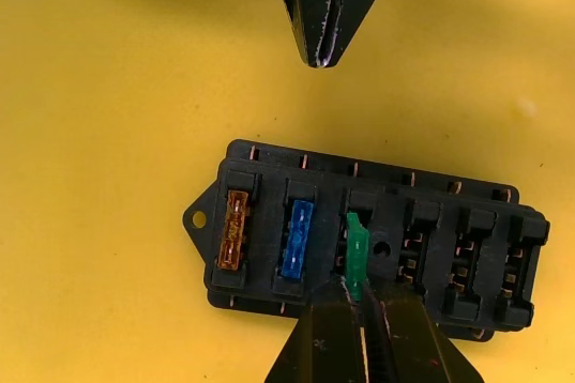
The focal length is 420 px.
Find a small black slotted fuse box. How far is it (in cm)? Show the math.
Pixel: (456, 238)
Opposite edges: (183, 215), (535, 275)
Size in the image = √((535 − 183)² + (275 − 215)²) = 357 px
Actual size ≈ 10.6 cm
Distance from the camera = focal length × actual size / size in the image = 420 × 10.6 / 357 = 12.5 cm
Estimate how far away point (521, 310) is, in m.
0.115
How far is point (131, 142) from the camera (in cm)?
13.1
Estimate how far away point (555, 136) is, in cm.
14.4
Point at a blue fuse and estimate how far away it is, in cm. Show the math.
Pixel: (301, 215)
Opposite edges: (290, 277), (304, 200)
Size in the image = √((304 − 290)² + (277 − 200)²) = 78 px
Actual size ≈ 2.1 cm
Distance from the camera = focal length × actual size / size in the image = 420 × 2.1 / 78 = 11.3 cm
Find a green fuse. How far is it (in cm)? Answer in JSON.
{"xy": [358, 234], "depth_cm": 10.9}
